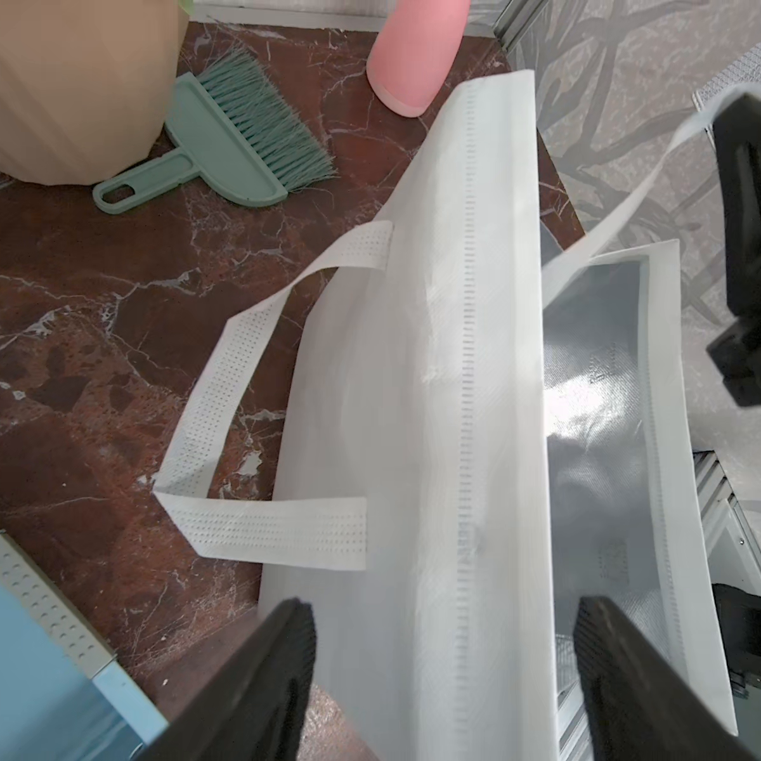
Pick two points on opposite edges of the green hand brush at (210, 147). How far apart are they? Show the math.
Real size ≈ 19.1 cm
Opposite edges: (95, 201), (292, 109)
Apparent size = √((292 - 95)² + (201 - 109)²) = 217 px
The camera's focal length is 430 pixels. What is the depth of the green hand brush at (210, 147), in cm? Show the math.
Depth = focal length · real size / apparent size = 430 · 19.1 / 217 = 37.8 cm
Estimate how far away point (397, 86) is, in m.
0.48
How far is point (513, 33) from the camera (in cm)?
67.8
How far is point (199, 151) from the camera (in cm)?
36.7
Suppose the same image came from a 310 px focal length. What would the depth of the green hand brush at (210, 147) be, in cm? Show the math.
Depth = focal length · real size / apparent size = 310 · 19.1 / 217 = 27.3 cm
